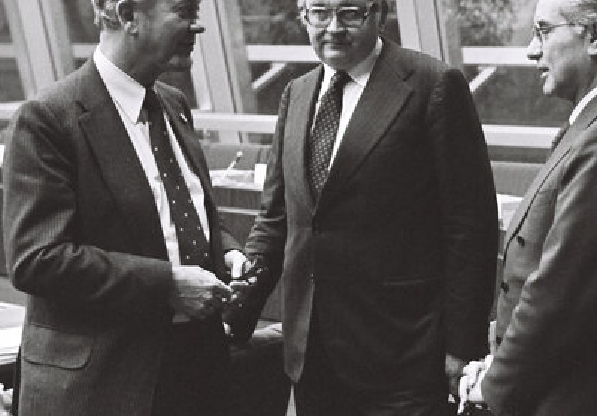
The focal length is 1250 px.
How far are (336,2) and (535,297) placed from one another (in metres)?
0.85

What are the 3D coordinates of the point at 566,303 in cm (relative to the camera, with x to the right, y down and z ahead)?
(49, 18, 229)

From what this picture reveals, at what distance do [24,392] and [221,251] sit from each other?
1.74ft

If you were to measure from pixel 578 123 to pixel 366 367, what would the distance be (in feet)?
2.60

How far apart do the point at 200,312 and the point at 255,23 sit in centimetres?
675

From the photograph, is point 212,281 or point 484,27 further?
point 484,27

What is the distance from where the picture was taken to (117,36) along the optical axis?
265cm

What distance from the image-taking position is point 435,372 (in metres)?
2.85

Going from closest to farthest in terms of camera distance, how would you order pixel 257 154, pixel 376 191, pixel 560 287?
1. pixel 560 287
2. pixel 376 191
3. pixel 257 154

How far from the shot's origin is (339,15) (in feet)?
9.19

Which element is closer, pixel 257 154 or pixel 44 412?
pixel 44 412

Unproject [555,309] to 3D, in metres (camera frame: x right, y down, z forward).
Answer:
(0.48, 0.19, 2.30)

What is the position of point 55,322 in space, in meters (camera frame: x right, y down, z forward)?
(-0.49, 0.23, 2.58)

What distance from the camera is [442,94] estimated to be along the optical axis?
284cm

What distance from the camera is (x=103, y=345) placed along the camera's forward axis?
2.55 metres

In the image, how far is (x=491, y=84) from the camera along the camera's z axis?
26.4 feet

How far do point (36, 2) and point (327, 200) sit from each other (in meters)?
7.93

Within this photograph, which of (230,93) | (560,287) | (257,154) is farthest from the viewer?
(230,93)

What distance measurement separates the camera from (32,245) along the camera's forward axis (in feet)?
8.20

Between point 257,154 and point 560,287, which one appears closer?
point 560,287

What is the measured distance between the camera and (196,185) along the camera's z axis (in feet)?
9.18

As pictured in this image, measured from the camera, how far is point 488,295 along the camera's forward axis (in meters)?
2.82

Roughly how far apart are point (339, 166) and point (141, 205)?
0.50m
